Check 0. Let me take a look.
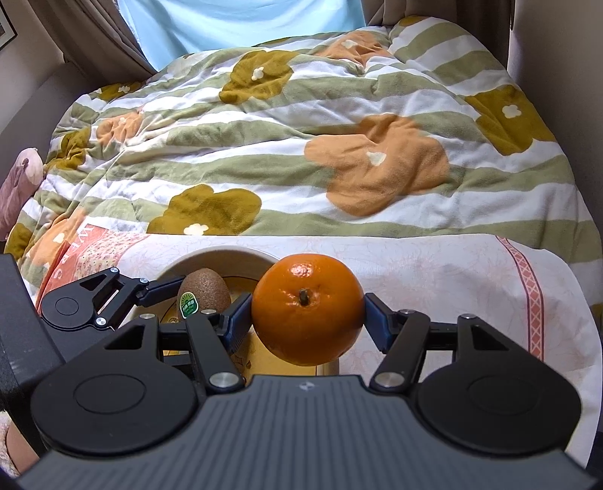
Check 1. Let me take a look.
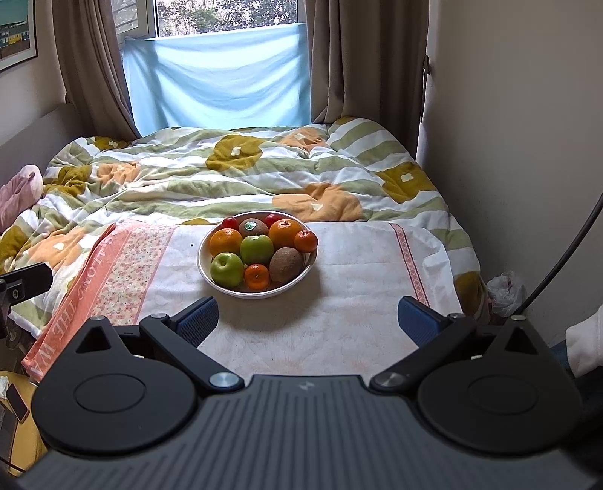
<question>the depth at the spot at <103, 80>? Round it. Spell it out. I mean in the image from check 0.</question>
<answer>one hundred nine centimetres</answer>
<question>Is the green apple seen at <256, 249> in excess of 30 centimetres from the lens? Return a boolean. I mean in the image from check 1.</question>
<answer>true</answer>
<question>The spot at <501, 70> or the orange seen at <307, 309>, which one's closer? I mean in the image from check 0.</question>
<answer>the orange seen at <307, 309></answer>
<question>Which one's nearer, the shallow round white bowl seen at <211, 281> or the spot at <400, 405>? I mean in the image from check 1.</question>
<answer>the spot at <400, 405></answer>
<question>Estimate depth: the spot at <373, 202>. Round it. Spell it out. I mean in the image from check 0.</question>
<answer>forty-eight centimetres</answer>
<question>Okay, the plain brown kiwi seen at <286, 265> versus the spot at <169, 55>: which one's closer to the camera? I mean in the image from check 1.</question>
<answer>the plain brown kiwi seen at <286, 265></answer>
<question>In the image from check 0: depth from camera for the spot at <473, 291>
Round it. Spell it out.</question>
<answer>twenty centimetres</answer>
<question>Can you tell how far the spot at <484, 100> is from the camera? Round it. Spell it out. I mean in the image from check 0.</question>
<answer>fifty-four centimetres</answer>
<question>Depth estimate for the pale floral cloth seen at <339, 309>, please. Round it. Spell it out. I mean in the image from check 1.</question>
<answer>forty-one centimetres</answer>
